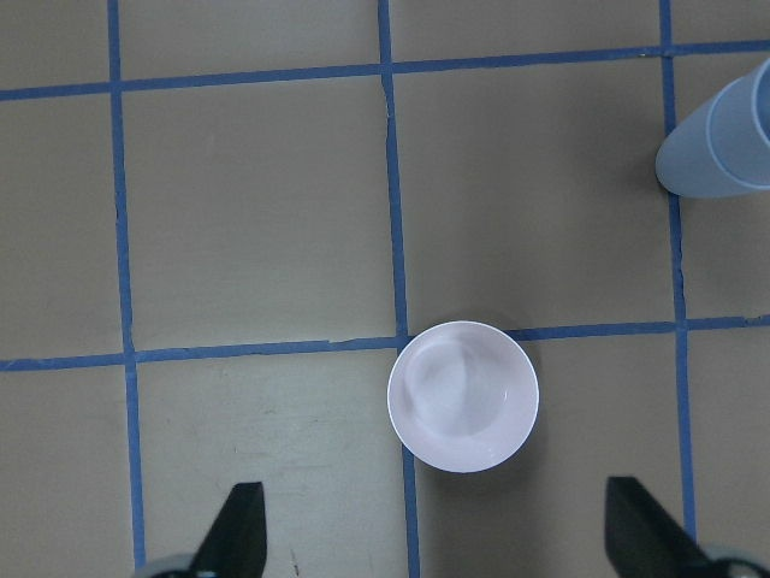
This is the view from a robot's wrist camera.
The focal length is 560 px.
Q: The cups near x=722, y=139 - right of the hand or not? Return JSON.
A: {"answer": true}
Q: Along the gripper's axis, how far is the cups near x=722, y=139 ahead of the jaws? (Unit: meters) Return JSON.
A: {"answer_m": 0.229}
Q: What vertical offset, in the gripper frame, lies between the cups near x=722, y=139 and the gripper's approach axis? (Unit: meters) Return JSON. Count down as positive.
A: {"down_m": -0.137}
